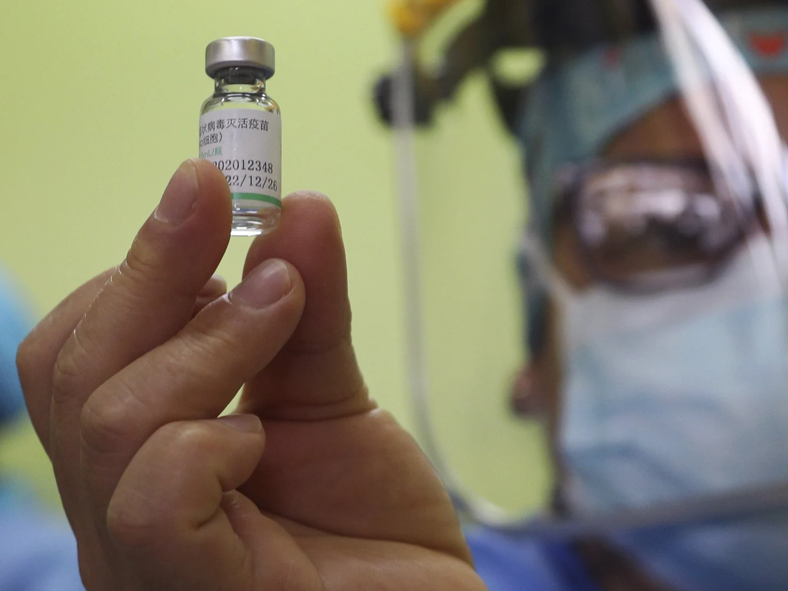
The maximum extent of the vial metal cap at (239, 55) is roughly 1.3 centimetres.
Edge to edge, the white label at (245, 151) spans 1.3 centimetres.
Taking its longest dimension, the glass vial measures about 3.7 centimetres.
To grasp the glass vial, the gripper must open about 1.5 centimetres.
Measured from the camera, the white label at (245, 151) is 23.2 centimetres away.
